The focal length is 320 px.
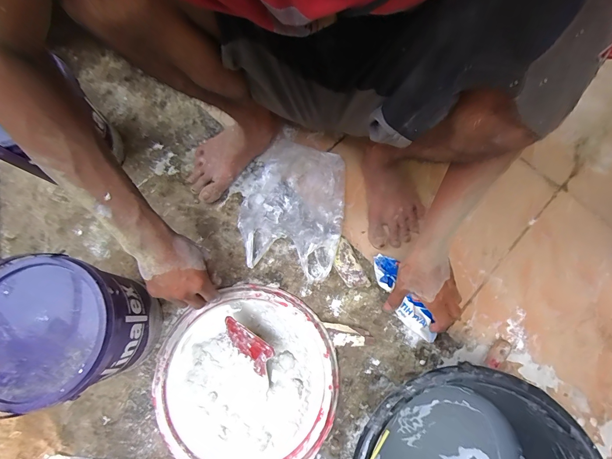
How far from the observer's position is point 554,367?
1.842ft

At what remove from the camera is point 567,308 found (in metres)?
0.59

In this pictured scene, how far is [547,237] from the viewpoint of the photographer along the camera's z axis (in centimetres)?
63.3

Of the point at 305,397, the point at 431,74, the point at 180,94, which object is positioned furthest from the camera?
the point at 180,94

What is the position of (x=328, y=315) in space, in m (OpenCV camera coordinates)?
(0.042, 0.158, 0.580)

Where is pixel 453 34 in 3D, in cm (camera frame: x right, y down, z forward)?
(10.0, -13.3, 21.4)

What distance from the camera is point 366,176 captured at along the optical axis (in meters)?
0.64

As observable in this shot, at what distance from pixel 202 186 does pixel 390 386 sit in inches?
20.17

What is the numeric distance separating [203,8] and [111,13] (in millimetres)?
75

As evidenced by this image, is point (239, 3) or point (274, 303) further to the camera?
point (274, 303)

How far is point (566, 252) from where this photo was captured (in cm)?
62.5

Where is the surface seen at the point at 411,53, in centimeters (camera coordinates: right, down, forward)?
(9.1, -15.1, 27.2)

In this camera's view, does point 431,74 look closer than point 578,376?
Yes

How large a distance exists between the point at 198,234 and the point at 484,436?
576 millimetres

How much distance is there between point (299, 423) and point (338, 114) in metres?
0.51

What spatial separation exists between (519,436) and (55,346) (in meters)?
0.64

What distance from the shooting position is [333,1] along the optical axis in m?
0.25

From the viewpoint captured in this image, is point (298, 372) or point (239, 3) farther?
point (298, 372)

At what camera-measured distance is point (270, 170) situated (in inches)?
24.66

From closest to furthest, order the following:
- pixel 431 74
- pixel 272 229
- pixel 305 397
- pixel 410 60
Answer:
pixel 431 74
pixel 410 60
pixel 305 397
pixel 272 229

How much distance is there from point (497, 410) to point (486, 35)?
19.60 inches

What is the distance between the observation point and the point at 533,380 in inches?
21.94

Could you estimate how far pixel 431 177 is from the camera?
65.4cm
